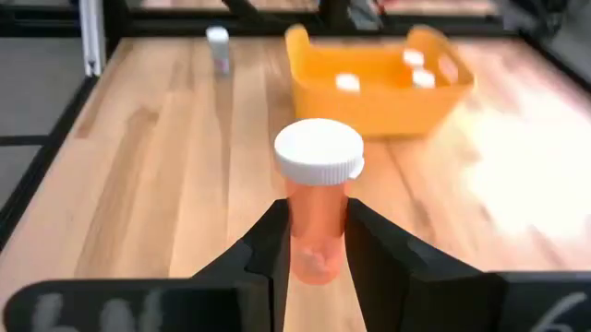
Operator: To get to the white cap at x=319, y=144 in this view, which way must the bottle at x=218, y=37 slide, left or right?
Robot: right
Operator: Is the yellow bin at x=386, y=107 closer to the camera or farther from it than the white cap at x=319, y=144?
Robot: farther
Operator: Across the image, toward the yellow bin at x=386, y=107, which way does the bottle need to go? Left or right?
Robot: right
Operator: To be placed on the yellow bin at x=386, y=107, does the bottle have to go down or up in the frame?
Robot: down
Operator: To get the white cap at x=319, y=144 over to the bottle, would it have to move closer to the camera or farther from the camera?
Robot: farther
